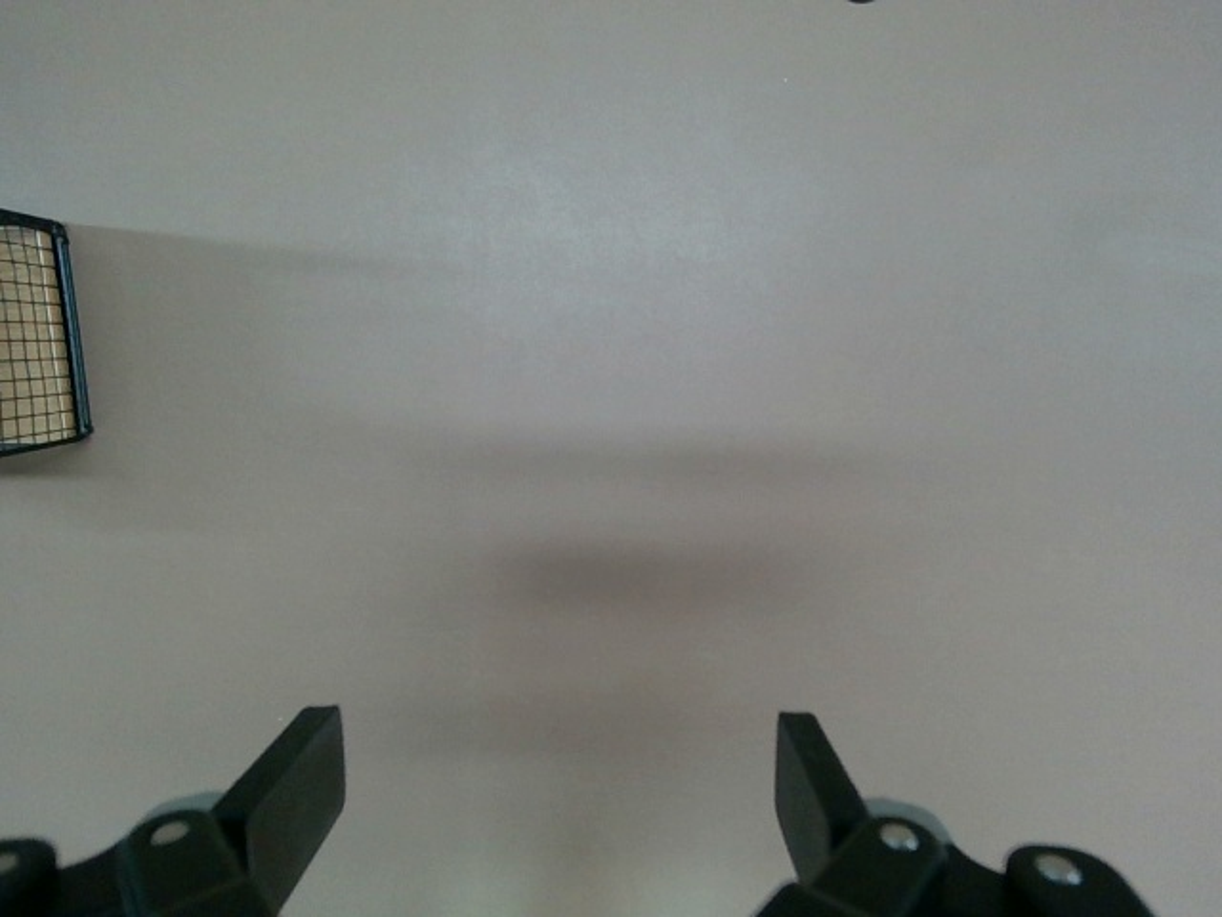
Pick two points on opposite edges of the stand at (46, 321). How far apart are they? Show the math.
True size ≈ 16.2 cm
Edges: (46, 220), (46, 447)
Size in the image = 447 - 220 = 227 px
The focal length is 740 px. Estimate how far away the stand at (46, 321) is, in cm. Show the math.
Depth = focal length · true size / size in the image = 740 · 16.2 / 227 = 52.8 cm
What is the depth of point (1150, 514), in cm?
56.8
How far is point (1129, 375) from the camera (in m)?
0.549
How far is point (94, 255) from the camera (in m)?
0.534
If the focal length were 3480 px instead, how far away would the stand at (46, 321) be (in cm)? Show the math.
Depth = focal length · true size / size in the image = 3480 · 16.2 / 227 = 248.4 cm
